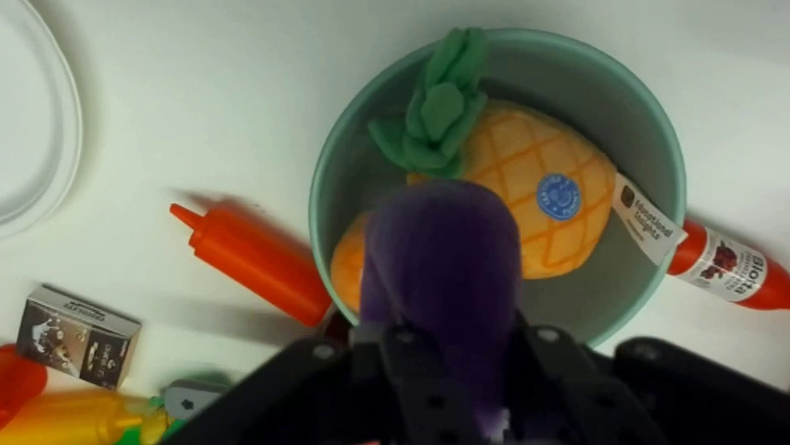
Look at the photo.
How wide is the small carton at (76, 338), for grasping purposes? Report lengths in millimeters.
53 mm

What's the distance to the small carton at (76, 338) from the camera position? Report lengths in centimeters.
About 39.7 cm.

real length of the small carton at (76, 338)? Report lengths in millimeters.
Roughly 78 mm.

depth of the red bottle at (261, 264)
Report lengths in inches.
The camera is 13.9 in from the red bottle at (261, 264).

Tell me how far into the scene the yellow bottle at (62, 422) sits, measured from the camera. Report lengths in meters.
About 0.410 m.

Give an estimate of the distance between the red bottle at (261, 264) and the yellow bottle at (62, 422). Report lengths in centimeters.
Close to 19.3 cm.

